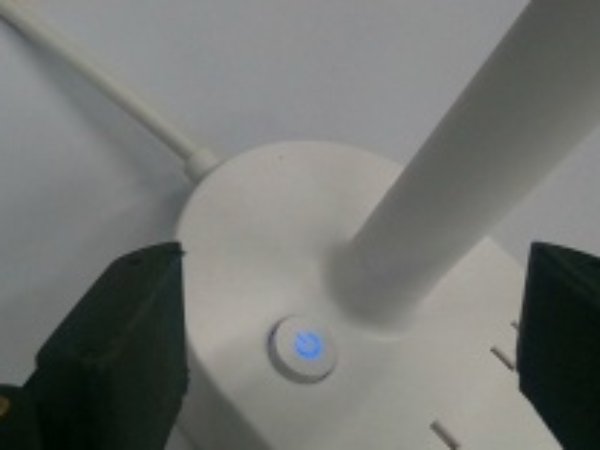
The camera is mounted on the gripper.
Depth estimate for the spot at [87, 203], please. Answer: 17.9 cm.
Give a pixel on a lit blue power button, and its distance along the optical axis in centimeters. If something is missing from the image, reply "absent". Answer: [301, 347], 13.9 cm
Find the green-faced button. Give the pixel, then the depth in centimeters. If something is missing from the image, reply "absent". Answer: absent
